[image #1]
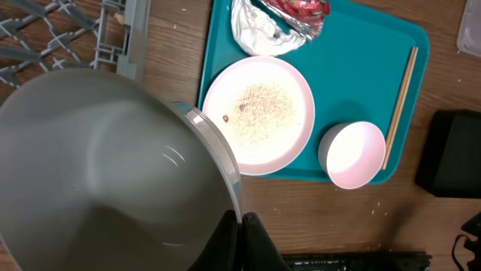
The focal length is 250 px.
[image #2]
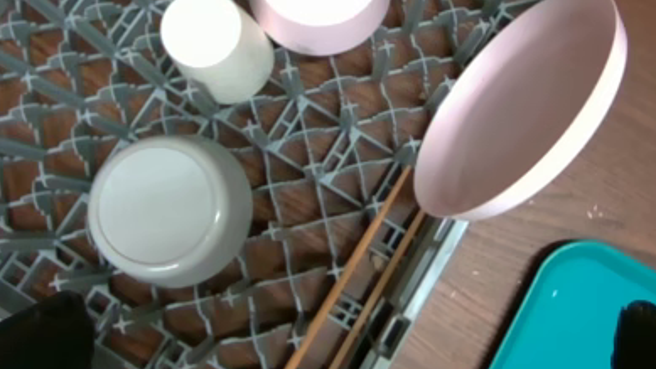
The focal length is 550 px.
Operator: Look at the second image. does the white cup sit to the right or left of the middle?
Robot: left
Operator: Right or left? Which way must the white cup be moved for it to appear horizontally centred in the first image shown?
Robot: left
